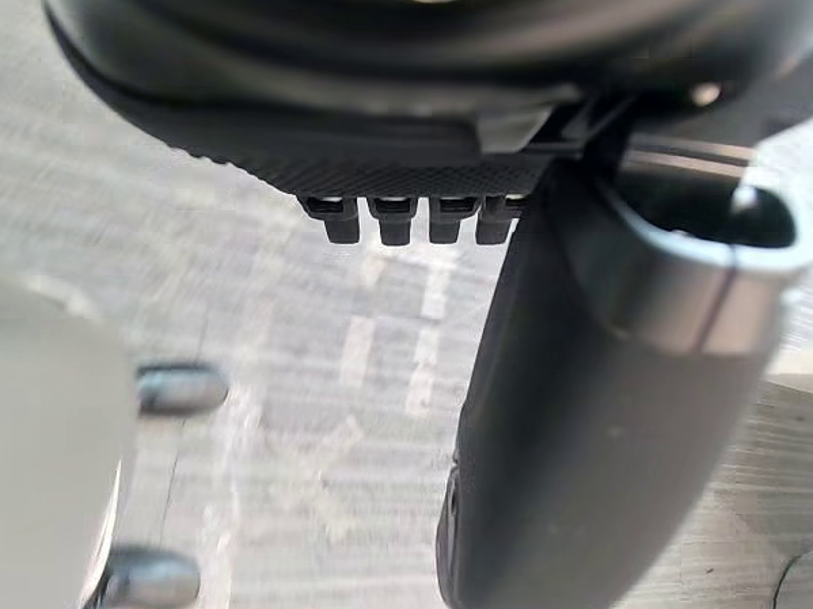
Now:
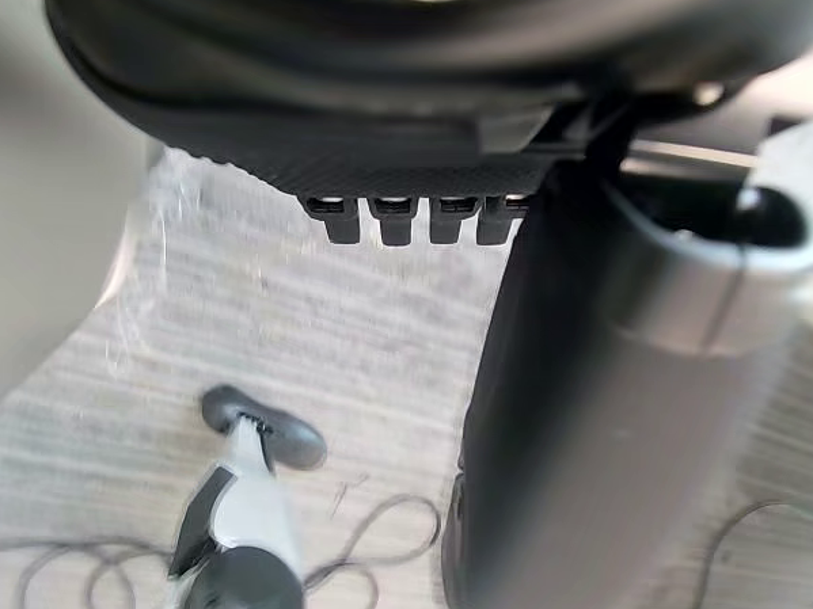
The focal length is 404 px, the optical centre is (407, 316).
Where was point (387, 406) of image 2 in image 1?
hidden
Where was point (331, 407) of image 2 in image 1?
[404, 587]
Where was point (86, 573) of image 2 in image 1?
out of view
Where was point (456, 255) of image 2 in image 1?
hidden
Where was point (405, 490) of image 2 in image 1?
out of view
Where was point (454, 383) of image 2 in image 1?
hidden
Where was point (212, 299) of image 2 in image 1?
[279, 512]
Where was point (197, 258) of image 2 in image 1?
[262, 477]
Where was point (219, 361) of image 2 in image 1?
[293, 573]
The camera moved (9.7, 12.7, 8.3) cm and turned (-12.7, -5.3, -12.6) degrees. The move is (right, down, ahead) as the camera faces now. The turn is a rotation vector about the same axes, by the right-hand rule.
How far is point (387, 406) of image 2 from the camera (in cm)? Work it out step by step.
In image 1: hidden, so can't triangulate
Depth ≈ 64.5 cm
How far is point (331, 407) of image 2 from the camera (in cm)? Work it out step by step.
In image 1: (404, 587)
Lens distortion: small
Corrected for the turn = (404, 587) rotated by (12.7, 5.3, 12.6) degrees = (396, 470)
Parallax in x = 396 − 331 = 65 px
Pixels from centre = 396 − 407 = -11 px
Depth = (focal length × move right − pixels from centre × move ahead) / parallax = (404 × 9.7 − (-11) × 8.3) / 65 = (3918.8 − (-91.3)) / 65 = 4010.1 / 65 = 61.7 cm
